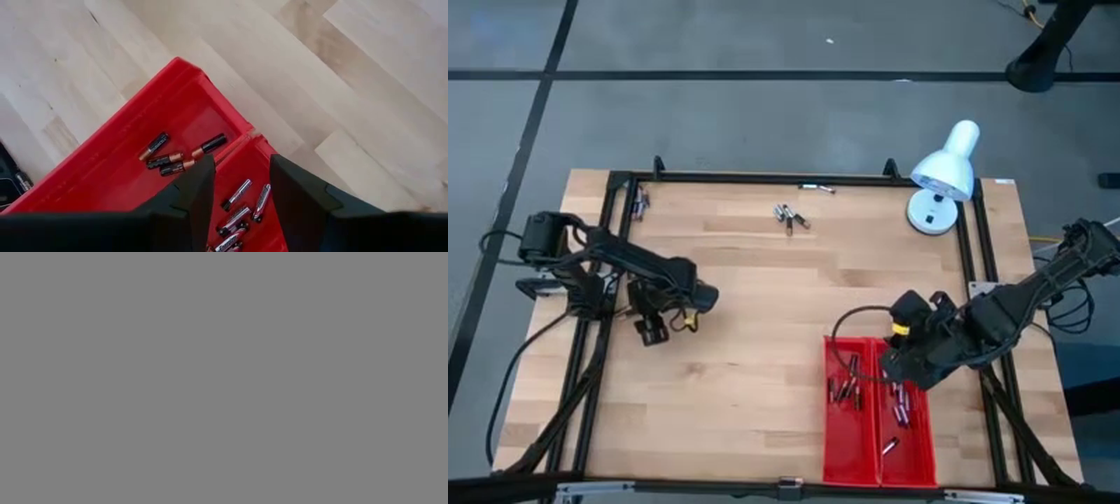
In image terms, is the red tray at (98, 168) left of the end effector? Answer: Yes.
Looking down the gripper's axis, how far ahead of the tips is the red tray at (98, 168)? Answer: Estimated 138 millimeters.
Identify whether the end effector should move up or down in the wrist image to point at the red tray at (98, 168). Answer: Down, toward the red tray at (98, 168).
